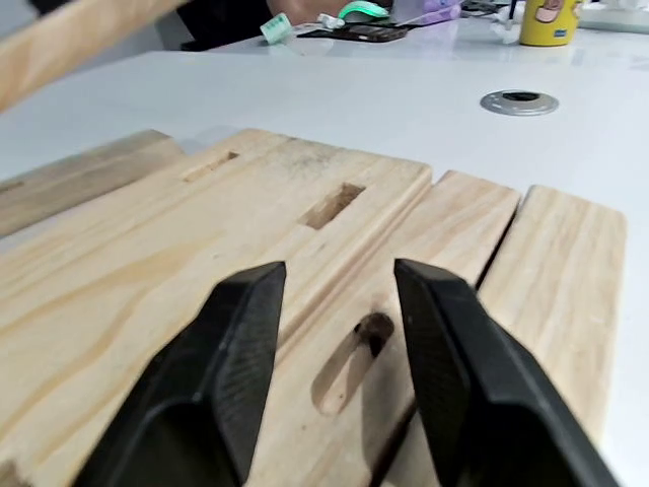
How far off is the spot at column 135, row 250 from whoever took this picture, in cm? Spell it out.
Answer: Thirteen centimetres
The spot at column 282, row 148 or the spot at column 54, row 261: which one is farther away from the camera?
Answer: The spot at column 282, row 148
Camera-to-spot at column 277, row 419 range, in cm? Spell it out.
Answer: Eight centimetres
